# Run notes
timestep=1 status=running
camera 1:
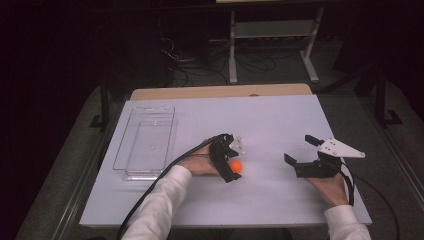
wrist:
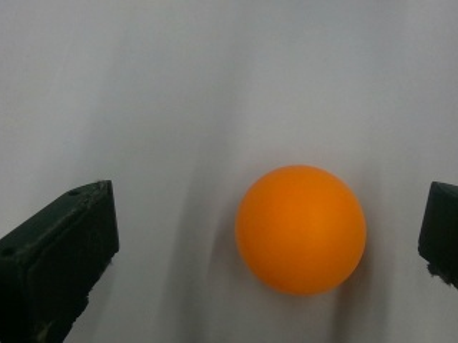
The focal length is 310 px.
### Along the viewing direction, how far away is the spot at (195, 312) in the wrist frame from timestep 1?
11.8 cm

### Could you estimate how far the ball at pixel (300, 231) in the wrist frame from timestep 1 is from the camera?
8.3 cm

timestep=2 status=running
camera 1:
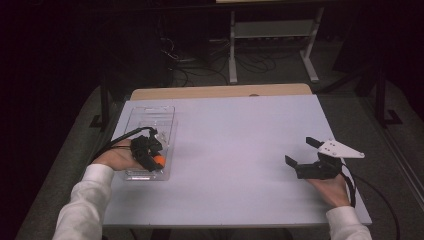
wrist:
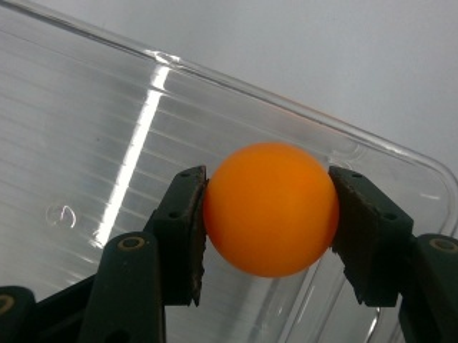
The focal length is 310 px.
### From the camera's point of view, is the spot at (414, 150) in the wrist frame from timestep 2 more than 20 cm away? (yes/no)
No

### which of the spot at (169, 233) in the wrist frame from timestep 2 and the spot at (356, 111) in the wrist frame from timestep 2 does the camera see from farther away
The spot at (356, 111) in the wrist frame from timestep 2

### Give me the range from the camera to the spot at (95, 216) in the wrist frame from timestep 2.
16.2 cm

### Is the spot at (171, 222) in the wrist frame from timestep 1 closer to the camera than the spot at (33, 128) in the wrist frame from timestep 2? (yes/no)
Yes

